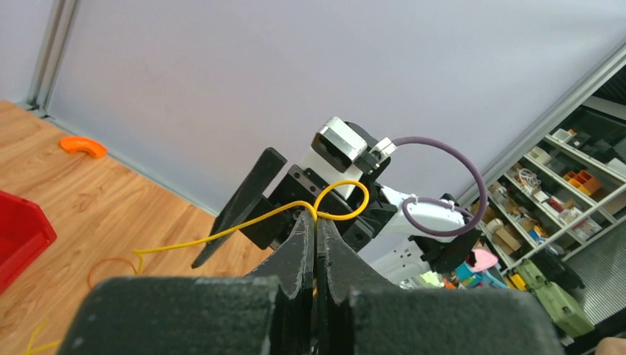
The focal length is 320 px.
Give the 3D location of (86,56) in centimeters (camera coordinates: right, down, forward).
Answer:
(-53.3, -28.4, 72.5)

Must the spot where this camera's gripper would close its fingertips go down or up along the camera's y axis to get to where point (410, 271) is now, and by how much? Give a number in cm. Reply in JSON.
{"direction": "down", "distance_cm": 15.3}

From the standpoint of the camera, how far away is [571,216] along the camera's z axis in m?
3.90

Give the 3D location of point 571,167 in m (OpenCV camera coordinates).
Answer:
(3.392, -0.174, 4.232)

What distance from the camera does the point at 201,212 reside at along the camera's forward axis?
80.9 cm

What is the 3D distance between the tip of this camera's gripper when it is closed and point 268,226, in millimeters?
183

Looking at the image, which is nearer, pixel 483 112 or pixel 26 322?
pixel 26 322

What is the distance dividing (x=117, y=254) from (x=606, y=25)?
1096mm

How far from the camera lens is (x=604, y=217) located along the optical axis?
3714 millimetres

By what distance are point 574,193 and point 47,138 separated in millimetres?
5059

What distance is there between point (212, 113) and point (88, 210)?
0.34 m

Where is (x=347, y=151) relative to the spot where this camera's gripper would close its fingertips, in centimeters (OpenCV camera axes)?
(2.6, -4.2, 12.7)

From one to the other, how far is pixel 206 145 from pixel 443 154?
61.0cm

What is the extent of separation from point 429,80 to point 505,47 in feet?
0.57

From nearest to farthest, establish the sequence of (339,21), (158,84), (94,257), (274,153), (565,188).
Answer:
(274,153) → (94,257) → (339,21) → (158,84) → (565,188)

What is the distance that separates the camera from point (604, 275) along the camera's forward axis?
349.2cm

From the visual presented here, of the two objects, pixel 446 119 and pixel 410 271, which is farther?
pixel 446 119

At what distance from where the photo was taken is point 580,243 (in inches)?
149.62

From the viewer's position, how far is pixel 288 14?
68.1 cm

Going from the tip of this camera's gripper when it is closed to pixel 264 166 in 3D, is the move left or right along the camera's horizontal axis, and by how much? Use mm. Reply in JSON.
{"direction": "left", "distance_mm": 48}

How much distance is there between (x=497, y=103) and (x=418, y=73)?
20.9 cm

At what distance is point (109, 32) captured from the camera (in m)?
0.70

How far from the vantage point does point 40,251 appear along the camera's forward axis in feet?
1.59

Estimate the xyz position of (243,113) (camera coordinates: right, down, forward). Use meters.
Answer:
(-0.184, -0.164, 0.783)

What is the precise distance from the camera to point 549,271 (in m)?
3.71

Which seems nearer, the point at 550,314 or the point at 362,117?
the point at 362,117

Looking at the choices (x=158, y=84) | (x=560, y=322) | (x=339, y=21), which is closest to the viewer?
(x=339, y=21)
